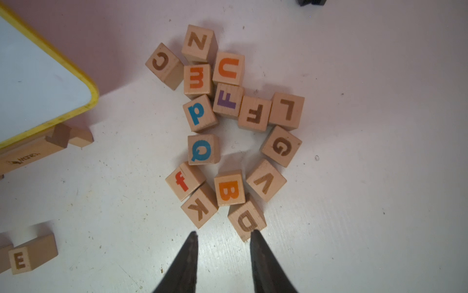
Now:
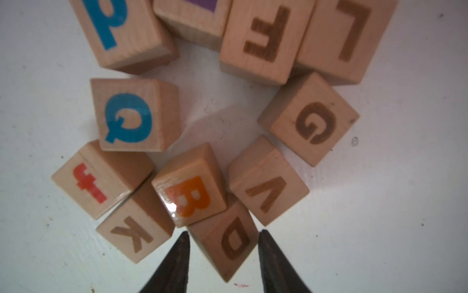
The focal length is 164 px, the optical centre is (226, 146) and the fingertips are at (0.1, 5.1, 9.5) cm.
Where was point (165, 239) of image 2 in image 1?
[214, 212]
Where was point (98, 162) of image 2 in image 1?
[186, 170]
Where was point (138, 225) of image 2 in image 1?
[202, 203]
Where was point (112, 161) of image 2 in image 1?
[192, 170]
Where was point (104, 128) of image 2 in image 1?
[191, 155]
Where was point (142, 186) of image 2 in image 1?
[204, 183]
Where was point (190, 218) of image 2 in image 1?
[227, 202]
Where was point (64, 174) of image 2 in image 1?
[171, 177]
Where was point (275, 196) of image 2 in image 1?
[269, 184]
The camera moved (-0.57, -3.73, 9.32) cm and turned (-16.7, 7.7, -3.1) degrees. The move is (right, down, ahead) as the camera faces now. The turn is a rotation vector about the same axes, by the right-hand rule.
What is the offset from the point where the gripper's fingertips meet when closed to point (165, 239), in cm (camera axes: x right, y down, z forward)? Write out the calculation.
In image 1: (214, 212)
Lens distortion: small
Without the rotation = (214, 212) rotated by (16.7, -7.7, 3.1) degrees = (191, 160)
Parallax in y = 160 - 239 = -79 px
Pixels from centre = 160 - 146 = 14 px
Depth = (focal length * move down - pixels from centre * move ahead) / parallax = (164 * (-3.73) - 14 * 9.32) / (-79) = (-611.72 - 130.48) / (-79) = -742.2 / (-79) = 9.4 cm
Right of the camera: about -3.5 cm
Down from the camera: about 5.0 cm
Offset = (right, down, depth) - fingertips = (-3.5, 5.0, 9.4) - (0.1, 5.1, 9.5) = (-3.6, -0.1, -0.1) cm
Between the fingers? maybe
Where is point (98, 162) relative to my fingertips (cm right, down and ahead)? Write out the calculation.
In image 1: (186, 170)
Lens distortion: small
Without the rotation = (186, 170) rotated by (16.7, -7.7, 3.1) degrees = (161, 119)
Parallax in x = 161 - 98 = 63 px
Pixels from centre = 161 - 226 = -65 px
Depth = (focal length * move right - pixels from centre * move ahead) / parallax = (164 * (-0.57) - (-65) * 9.32) / 63 = (-93.48 - (-605.8)) / 63 = 512.32 / 63 = 8.1 cm
Right of the camera = (x - centre x) * depth / focal length = (98 - 226) * 8.1 / 164 = -6.3 cm
Down from the camera = (y - centre y) * depth / focal length = (162 - 146) * 8.1 / 164 = 0.8 cm
Offset = (right, down, depth) - fingertips = (-6.3, 0.8, 8.1) - (0.1, 5.1, 9.5) = (-6.4, -4.3, -1.4) cm
Between the fingers? no
